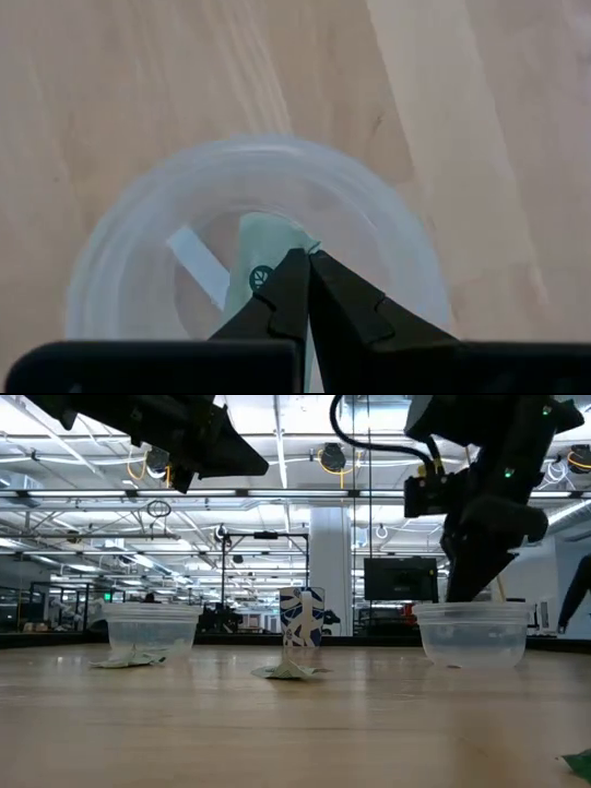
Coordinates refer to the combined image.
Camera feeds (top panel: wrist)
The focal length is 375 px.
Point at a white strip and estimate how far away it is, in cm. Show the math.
Pixel: (195, 265)
Edges: (191, 275), (214, 257)
Apparent span = sqrt((214 - 191)**2 + (275 - 257)**2) = 29 px
Actual span ~ 1.2 cm
Depth = focal length * actual span / apparent span = 375 * 1.2 / 29 = 15.5 cm
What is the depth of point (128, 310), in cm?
15.0
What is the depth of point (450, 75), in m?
0.169
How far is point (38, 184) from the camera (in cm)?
14.7
